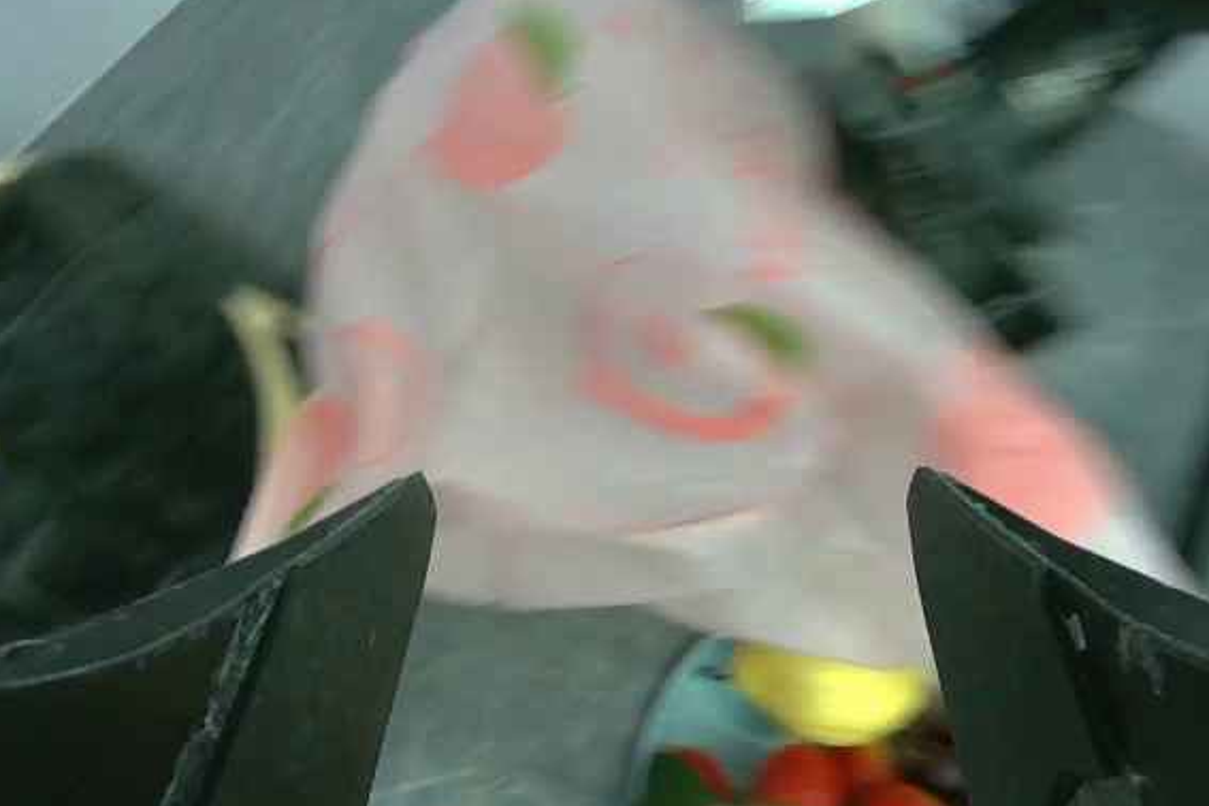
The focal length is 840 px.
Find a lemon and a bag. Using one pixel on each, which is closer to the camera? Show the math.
Lemon: pixel (826, 694), depth ≈ 37.9 cm
Bag: pixel (623, 299), depth ≈ 30.0 cm
Depths: 30.0 < 37.9
Answer: bag
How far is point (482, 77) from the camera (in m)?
0.307
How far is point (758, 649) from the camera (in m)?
0.405
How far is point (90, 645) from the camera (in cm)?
7.4
